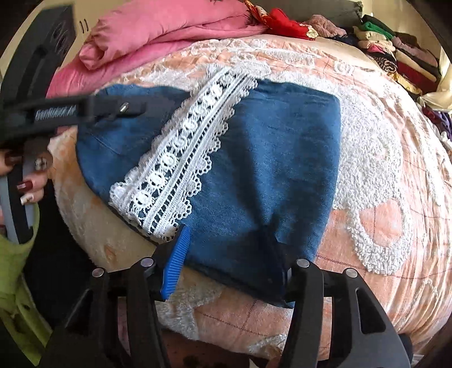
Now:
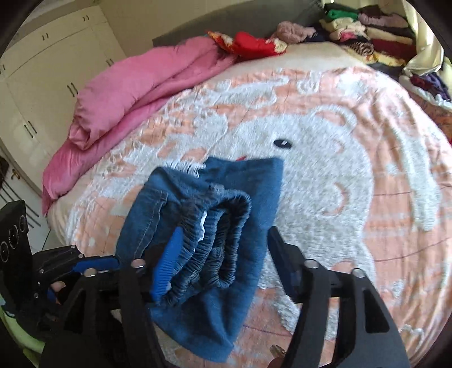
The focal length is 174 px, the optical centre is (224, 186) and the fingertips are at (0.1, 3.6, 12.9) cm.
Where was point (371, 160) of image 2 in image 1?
[399, 136]
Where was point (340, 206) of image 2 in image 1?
[384, 155]
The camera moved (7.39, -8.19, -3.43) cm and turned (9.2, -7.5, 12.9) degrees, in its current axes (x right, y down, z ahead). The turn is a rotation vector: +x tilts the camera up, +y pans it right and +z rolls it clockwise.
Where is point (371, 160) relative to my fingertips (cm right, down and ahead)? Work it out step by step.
Same point in image 1: (399, 136)
Lens distortion: too large to triangulate
Estimated depth: about 16.7 cm
Right of the camera: about 19.6 cm
Down from the camera: about -3.4 cm
Offset = (right, down, depth) - fingertips = (19.6, -3.4, 16.7) - (0.1, 3.6, 12.9) = (19.5, -7.0, 3.8) cm
Between the fingers? no
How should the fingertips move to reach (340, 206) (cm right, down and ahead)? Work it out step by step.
Same point in image 1: (384, 155)
Lens distortion: too large to triangulate
Estimated depth: about 15.4 cm
Right of the camera: about 12.5 cm
Down from the camera: about 2.2 cm
Offset = (right, down, depth) - fingertips = (12.5, 2.2, 15.4) - (0.1, 3.6, 12.9) = (12.4, -1.4, 2.5) cm
Between the fingers? no
